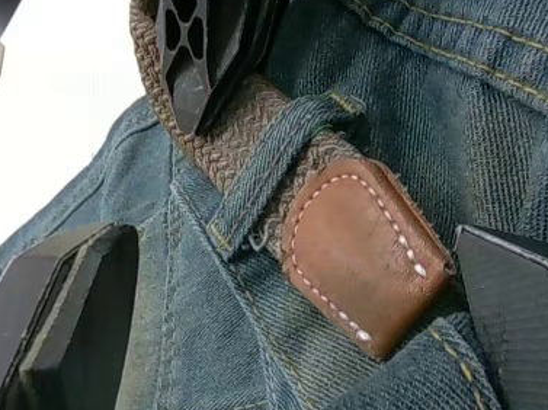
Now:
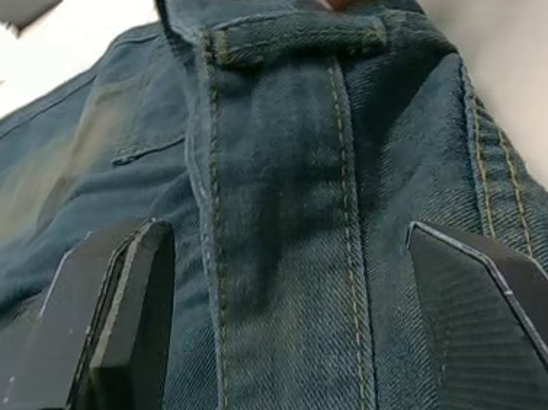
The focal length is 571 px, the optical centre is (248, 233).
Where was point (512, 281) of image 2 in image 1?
on the gripper
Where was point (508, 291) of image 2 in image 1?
on the gripper
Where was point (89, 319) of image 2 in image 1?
on the gripper
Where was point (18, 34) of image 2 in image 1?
out of view
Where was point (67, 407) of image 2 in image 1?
on the gripper
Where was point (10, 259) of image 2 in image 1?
out of view
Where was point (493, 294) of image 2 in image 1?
on the gripper
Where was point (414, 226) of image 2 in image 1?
on the gripper
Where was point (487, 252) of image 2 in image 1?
on the gripper
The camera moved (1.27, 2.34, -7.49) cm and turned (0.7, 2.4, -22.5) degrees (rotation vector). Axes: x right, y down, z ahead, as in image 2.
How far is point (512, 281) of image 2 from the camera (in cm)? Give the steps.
In image 1: it moves with the camera, so can't triangulate
Estimated depth ≈ 7.0 cm
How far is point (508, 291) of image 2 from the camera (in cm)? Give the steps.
In image 1: it moves with the camera, so can't triangulate
Estimated depth ≈ 6.8 cm
